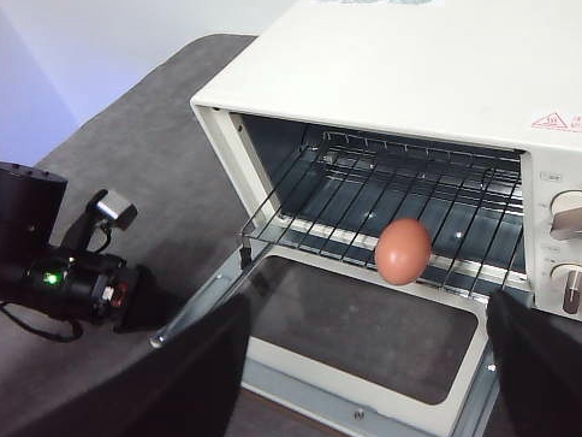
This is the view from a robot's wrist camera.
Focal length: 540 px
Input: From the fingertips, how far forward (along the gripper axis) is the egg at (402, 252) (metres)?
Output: ~0.281 metres.
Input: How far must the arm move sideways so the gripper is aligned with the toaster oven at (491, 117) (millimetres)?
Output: Right by 82 millimetres.
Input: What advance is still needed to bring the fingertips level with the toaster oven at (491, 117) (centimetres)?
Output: ~25.0 centimetres.
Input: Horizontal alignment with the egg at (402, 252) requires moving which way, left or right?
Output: Right.
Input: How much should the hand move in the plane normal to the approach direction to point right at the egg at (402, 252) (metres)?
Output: Right by 0.027 metres, then down by 0.141 metres.
